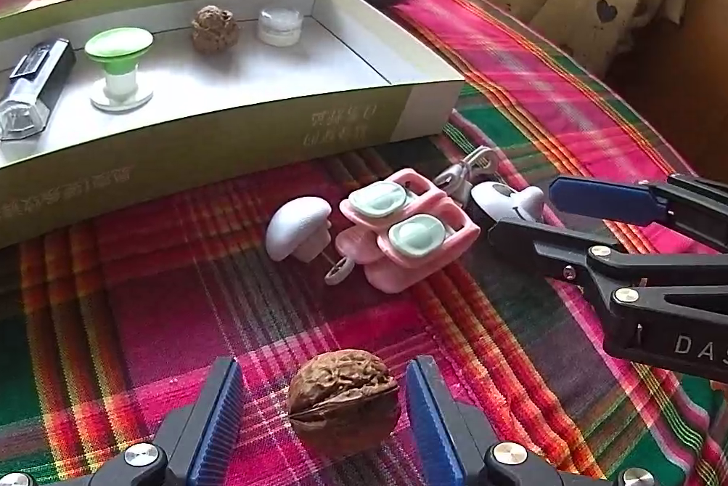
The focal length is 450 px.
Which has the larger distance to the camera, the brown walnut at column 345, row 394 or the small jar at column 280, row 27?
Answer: the small jar
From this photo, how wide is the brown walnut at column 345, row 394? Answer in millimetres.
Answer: about 30 millimetres
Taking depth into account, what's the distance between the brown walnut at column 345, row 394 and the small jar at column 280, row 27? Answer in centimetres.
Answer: about 21.9 centimetres
